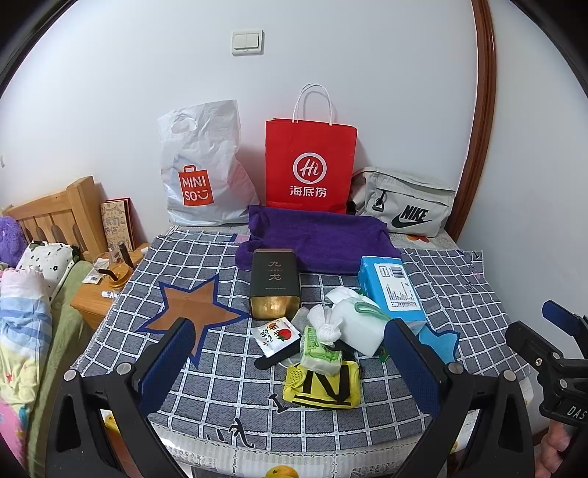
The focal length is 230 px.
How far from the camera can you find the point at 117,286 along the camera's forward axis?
450 mm

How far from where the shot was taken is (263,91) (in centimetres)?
51.3

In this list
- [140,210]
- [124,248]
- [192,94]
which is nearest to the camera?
[192,94]

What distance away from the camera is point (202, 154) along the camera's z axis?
1.438 ft

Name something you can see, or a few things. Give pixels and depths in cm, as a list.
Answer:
- grey Nike bag [402, 202]: 56.8 cm
- small snack sachet [275, 336]: 32.7 cm
- blue tissue box [391, 286]: 36.2 cm
- green tissue pack [318, 355]: 27.2 cm
- brown star [190, 309]: 36.7 cm
- white Miniso bag [200, 173]: 45.9 cm

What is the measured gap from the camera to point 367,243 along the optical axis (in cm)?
55.8

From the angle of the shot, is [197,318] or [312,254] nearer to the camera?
[197,318]

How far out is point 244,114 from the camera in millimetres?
554

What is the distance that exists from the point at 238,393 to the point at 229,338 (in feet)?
0.30

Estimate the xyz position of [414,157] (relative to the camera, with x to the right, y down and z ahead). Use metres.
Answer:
(0.412, -0.324, 0.619)

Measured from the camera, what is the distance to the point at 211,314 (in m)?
0.36

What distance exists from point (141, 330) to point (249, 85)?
2.141 ft

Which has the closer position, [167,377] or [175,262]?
[167,377]

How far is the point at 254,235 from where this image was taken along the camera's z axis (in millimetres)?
494

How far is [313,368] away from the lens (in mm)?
266

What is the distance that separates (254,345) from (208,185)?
0.36 m

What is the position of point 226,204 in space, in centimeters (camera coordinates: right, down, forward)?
(-15.8, -12.5, 53.1)

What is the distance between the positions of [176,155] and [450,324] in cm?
68.5
